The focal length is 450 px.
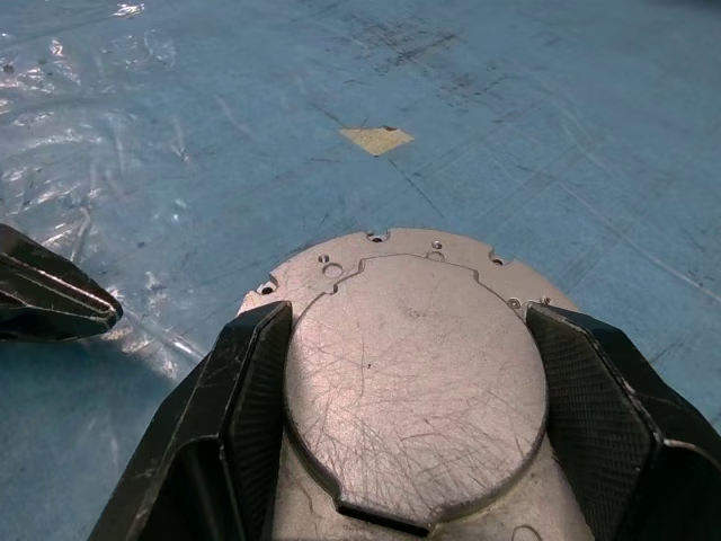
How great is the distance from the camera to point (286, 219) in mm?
186

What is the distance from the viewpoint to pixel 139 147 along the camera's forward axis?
211 millimetres

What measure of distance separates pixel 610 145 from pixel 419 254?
0.159 m

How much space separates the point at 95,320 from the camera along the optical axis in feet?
0.382

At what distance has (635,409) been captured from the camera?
65 mm

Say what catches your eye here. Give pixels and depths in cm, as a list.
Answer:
- lid [411,384]: 8.9 cm

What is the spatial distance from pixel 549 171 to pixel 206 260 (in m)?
0.158

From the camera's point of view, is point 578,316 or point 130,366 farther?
point 130,366

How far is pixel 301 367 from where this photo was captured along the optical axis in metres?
0.092

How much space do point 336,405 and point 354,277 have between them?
0.110ft

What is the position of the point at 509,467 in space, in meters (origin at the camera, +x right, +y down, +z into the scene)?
(0.027, 0.035, 0.079)

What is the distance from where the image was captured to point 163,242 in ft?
0.574

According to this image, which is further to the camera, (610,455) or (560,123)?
(560,123)

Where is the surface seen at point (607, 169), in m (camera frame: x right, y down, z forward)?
(0.119, -0.049, 0.210)

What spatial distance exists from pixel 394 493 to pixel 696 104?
28.3 centimetres

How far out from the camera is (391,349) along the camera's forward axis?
95mm

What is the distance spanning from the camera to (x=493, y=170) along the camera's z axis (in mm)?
208

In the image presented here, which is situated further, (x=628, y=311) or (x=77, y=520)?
(x=628, y=311)
